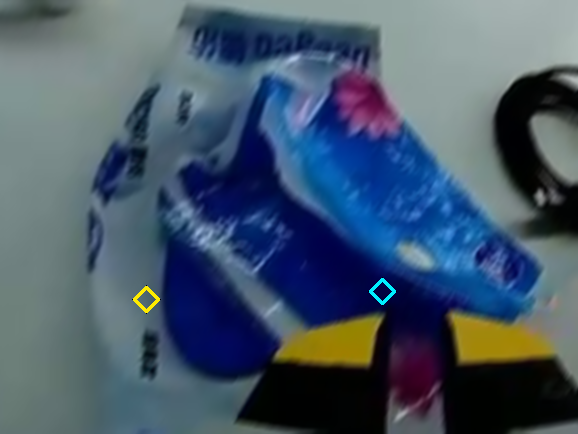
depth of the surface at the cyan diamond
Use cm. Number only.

14.3

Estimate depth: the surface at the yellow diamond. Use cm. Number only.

15.9

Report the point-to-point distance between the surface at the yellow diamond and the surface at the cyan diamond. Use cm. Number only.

8.6

